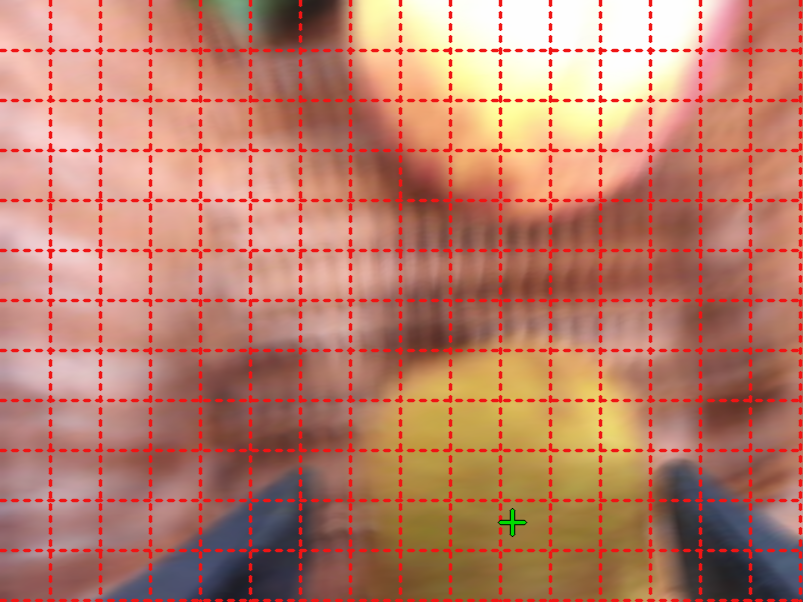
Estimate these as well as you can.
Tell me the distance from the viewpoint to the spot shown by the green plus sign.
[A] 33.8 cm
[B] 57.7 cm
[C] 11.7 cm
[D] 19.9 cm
[C]
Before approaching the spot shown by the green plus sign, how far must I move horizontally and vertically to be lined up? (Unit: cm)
0.2 cm to the right / 0.1 cm down.
